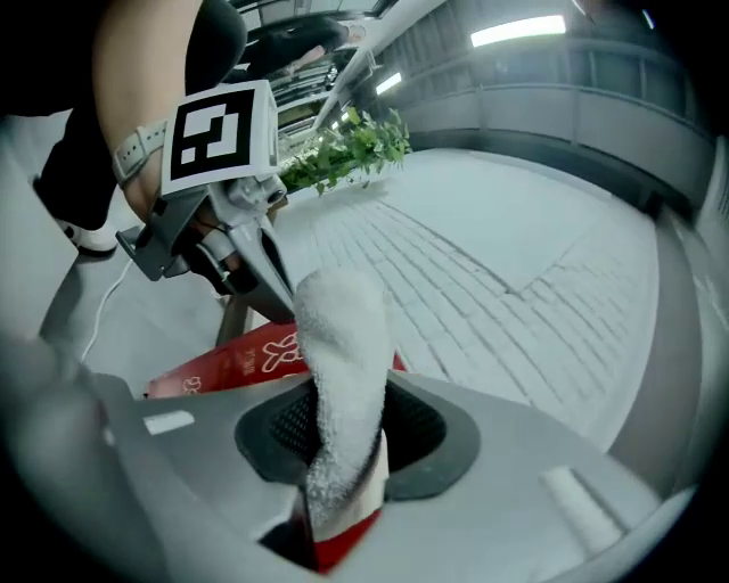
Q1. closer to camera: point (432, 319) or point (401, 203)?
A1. Point (432, 319)

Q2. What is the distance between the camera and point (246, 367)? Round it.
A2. 0.21 meters

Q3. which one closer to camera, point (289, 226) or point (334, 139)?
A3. Point (334, 139)

